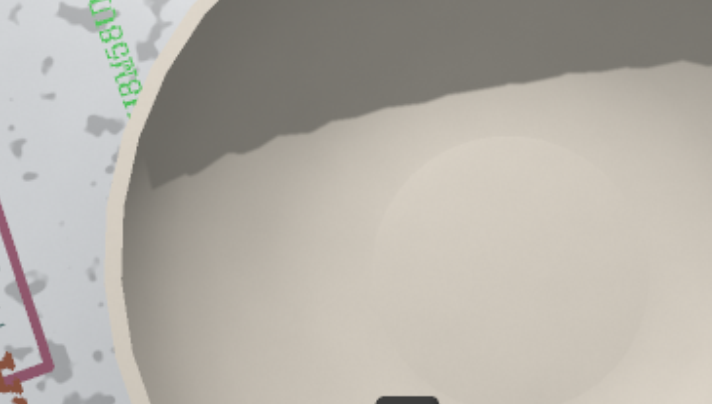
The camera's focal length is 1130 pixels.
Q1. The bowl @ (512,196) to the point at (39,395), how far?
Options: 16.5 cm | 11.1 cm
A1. 11.1 cm

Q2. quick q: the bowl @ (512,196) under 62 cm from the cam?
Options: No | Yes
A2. Yes

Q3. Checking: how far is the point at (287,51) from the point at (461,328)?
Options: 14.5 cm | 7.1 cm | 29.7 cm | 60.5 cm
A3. 7.1 cm

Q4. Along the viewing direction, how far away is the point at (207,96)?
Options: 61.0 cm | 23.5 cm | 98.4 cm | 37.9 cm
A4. 23.5 cm

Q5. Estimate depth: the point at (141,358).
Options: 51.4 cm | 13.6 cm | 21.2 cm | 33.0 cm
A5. 21.2 cm

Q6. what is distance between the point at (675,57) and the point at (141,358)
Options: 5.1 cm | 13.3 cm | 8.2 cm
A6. 13.3 cm

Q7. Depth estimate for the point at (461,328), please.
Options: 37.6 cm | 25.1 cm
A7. 25.1 cm

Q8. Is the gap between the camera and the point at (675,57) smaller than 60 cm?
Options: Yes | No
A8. Yes

